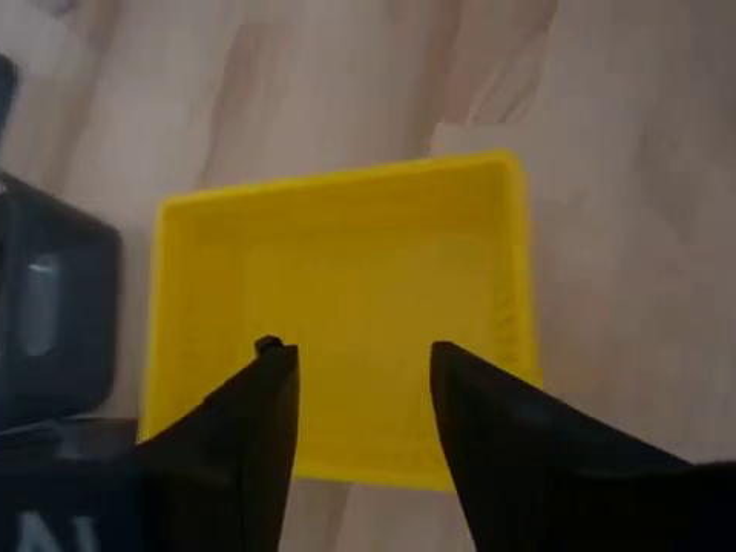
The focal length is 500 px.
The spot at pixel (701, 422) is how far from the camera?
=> 0.217 m.
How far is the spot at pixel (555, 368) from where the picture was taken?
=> 0.235 m.
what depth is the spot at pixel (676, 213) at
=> 0.233 m.
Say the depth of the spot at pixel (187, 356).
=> 0.225 m.
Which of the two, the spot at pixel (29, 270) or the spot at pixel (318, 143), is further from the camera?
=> The spot at pixel (318, 143).
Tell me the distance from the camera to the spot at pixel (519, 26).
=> 0.269 m.
